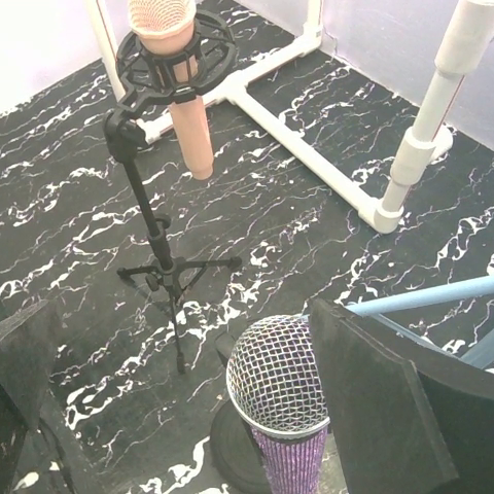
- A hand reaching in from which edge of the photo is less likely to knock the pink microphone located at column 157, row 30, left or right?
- Right
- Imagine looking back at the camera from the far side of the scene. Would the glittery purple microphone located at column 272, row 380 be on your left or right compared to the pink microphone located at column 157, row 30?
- Left
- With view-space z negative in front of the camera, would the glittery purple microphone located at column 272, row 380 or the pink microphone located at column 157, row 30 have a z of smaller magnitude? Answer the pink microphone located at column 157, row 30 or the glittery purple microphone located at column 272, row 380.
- The glittery purple microphone
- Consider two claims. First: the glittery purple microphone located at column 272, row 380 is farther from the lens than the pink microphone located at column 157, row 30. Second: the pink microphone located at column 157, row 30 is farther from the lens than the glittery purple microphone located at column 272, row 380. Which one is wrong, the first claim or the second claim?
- The first claim
